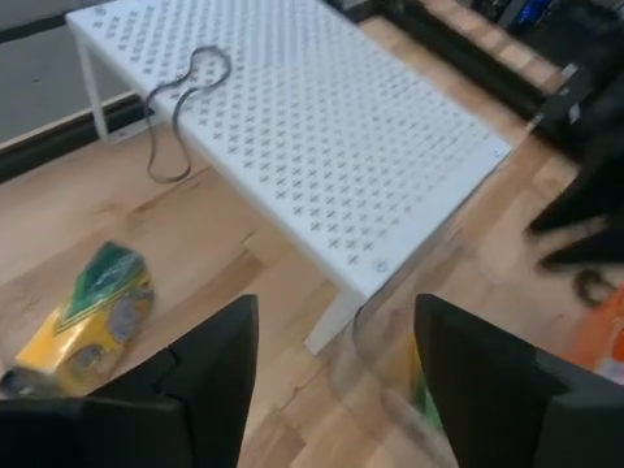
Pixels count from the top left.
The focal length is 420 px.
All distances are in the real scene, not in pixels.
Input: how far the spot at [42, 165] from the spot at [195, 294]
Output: 20.5 centimetres.
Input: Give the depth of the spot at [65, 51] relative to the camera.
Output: 171.1 centimetres.
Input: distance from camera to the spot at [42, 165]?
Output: 40.8 centimetres.
